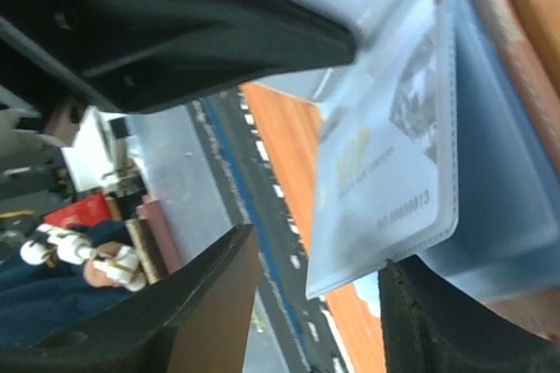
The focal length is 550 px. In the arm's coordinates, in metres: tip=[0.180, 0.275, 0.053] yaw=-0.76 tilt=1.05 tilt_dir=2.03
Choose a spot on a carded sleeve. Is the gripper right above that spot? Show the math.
Carded sleeve: pixel (378, 180)
Going straight down, the gripper lands at: (335, 226)
Error right in the image ≈ 0.013 m
Error up in the image ≈ 0.022 m
Image right, in the arm's axes = (cos(yaw), sin(yaw)) = (cos(-0.76), sin(-0.76)) = (0.725, -0.689)
Image up, in the arm's axes = (-sin(yaw), cos(yaw)) = (0.689, 0.725)
Move = error right × image right + error up × image up = 0.013 × (0.725, -0.689) + 0.022 × (0.689, 0.725) = (0.025, 0.007) m
New position = tip + move = (0.180, 0.275) + (0.025, 0.007) = (0.205, 0.282) m
Length of the move = √(0.025² + 0.007²) = 0.026 m
Lined up (within 0.02 m)? 0.026 ≥ 0.02, so no
